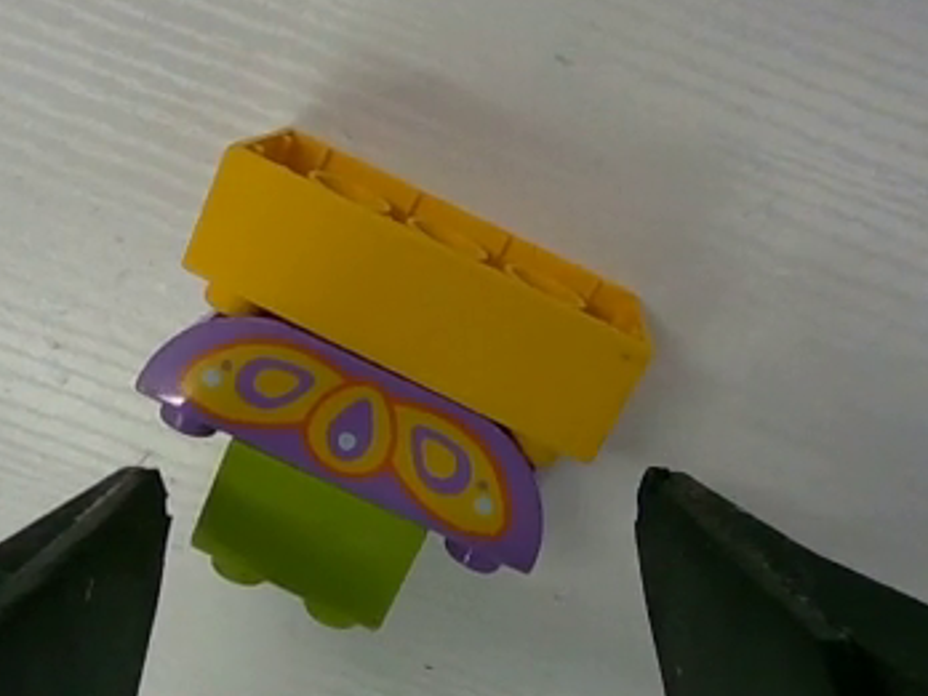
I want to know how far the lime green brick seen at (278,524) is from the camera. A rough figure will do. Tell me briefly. Close to 161 mm.
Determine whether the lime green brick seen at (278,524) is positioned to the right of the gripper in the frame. No
